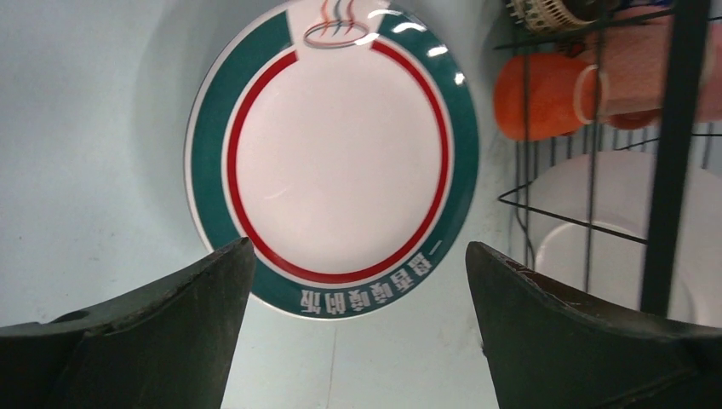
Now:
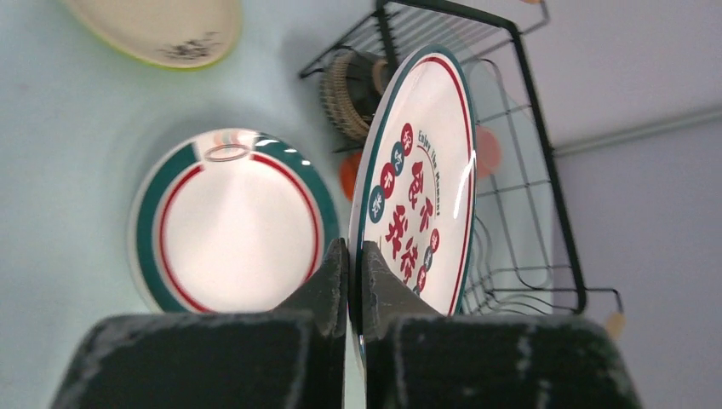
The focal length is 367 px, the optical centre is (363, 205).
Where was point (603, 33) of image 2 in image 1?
out of view
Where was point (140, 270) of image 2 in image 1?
[199, 208]
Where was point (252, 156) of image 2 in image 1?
[373, 44]
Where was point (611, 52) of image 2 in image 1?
out of view
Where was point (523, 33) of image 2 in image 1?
out of view
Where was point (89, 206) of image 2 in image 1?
[136, 101]
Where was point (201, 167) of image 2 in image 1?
[296, 55]
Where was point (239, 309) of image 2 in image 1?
[327, 265]
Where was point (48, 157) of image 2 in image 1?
[71, 14]
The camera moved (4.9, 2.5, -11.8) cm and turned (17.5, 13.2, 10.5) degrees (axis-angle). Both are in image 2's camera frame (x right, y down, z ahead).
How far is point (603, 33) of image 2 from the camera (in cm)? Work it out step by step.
Match in image 1: out of view, so can't triangulate
Depth by eye ≈ 67.0 cm
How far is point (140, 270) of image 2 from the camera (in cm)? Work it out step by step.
Match in image 1: (199, 208)
Lens distortion: small
Without the rotation = (199, 208) rotated by (-17.5, -13.2, -10.5) degrees = (82, 380)
Parallax in y = 380 - 270 = 110 px
Pixels from centre = 380 - 205 = 175 px
Depth = (focal length * move down - pixels from centre * move ahead) / parallax = (367 * 2.5 - 175 * (-11.8)) / 110 = (917.5 - (-2065)) / 110 = 2982.5 / 110 = 27.1 cm
